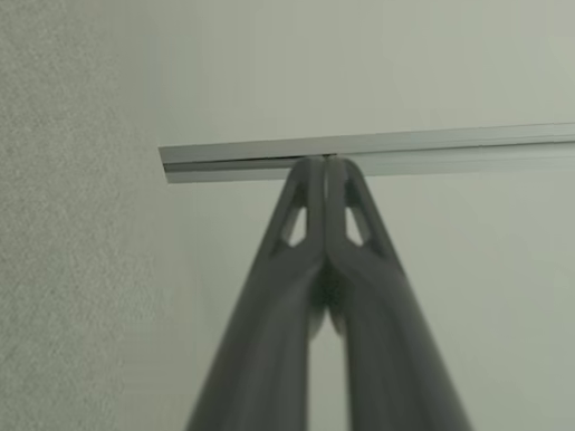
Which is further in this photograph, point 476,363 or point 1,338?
point 476,363

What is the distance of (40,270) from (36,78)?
0.09 meters

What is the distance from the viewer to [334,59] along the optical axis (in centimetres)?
69.0

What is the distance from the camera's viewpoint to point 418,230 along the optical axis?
0.83 meters

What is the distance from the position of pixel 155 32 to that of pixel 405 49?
320mm

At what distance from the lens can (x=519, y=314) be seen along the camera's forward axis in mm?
897

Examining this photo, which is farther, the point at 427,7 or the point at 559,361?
the point at 559,361

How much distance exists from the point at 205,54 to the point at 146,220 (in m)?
0.35

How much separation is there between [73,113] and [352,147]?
489 mm

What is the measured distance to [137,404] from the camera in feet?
1.25

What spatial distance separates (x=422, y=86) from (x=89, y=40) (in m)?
0.47

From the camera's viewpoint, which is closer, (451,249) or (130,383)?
(130,383)

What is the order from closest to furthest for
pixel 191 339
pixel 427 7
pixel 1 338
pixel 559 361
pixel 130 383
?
pixel 1 338
pixel 130 383
pixel 191 339
pixel 427 7
pixel 559 361

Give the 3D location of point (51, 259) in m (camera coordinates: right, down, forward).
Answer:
(-0.115, 0.020, 0.285)

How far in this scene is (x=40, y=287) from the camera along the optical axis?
0.28 meters

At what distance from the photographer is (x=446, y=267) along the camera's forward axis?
2.828 ft

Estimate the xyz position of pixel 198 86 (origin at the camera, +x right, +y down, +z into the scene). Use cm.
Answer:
(-11.9, -17.4, 72.8)

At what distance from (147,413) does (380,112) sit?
481mm

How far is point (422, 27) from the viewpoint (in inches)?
25.72

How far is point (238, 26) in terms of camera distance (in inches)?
26.58

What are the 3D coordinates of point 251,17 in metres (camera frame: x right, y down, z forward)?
(-0.046, -0.250, 0.668)

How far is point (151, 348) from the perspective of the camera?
0.41 metres

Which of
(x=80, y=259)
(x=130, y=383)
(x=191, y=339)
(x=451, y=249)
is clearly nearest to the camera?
(x=80, y=259)
